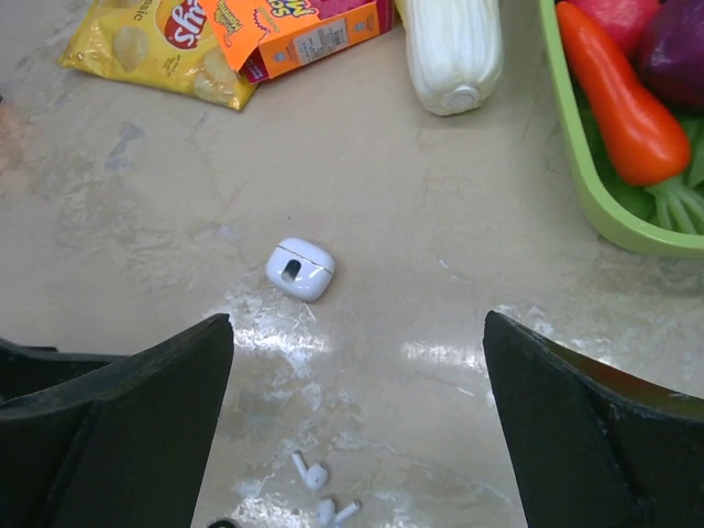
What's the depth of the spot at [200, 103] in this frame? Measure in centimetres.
Its depth is about 44.2 centimetres.
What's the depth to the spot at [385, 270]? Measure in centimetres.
The depth is 35.4 centimetres.
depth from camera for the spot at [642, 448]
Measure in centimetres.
About 6.5 centimetres.
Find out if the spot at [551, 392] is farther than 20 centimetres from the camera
no
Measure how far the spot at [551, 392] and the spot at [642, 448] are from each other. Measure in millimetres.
About 31 millimetres.
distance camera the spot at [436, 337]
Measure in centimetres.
Roughly 33.0 centimetres from the viewpoint.
